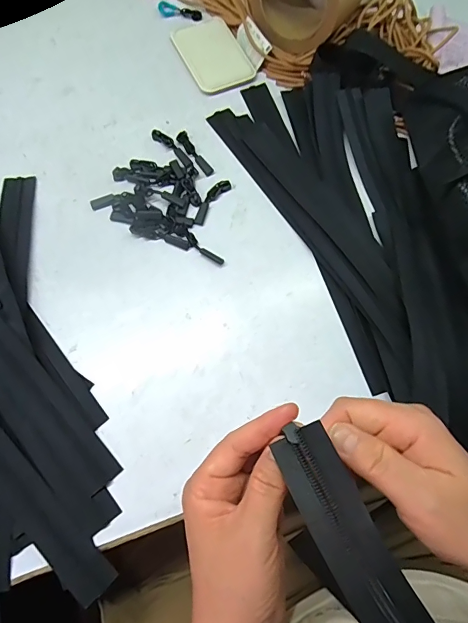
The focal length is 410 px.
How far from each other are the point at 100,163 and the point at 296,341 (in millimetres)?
266

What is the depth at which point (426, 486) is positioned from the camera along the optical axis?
20.9cm

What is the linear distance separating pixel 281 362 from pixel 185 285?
11.2 centimetres

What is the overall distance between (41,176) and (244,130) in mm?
213

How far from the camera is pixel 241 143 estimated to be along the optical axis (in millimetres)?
427

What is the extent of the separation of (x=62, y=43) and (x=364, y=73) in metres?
0.345

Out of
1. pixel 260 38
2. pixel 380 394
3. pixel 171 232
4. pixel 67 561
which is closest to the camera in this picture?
pixel 67 561

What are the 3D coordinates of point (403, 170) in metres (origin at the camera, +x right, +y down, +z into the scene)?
(0.178, -0.148, 0.430)

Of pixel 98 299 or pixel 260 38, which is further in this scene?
pixel 260 38

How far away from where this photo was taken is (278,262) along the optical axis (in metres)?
0.394

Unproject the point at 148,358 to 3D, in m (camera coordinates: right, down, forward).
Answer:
(-0.074, 0.041, 0.357)

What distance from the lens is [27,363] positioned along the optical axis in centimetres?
33.7

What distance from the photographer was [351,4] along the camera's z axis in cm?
45.0

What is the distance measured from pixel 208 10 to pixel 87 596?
0.605 metres

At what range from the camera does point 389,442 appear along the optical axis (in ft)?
0.757

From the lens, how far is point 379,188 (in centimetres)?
42.2

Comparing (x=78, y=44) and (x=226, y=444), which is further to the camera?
(x=78, y=44)

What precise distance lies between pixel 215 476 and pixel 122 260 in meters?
0.222

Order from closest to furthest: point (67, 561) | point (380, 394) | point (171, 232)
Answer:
point (67, 561)
point (380, 394)
point (171, 232)

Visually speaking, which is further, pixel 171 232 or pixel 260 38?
pixel 260 38

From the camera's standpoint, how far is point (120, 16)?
0.489m

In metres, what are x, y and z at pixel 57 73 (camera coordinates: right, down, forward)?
(-0.200, -0.270, 0.461)

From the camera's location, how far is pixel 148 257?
0.389m
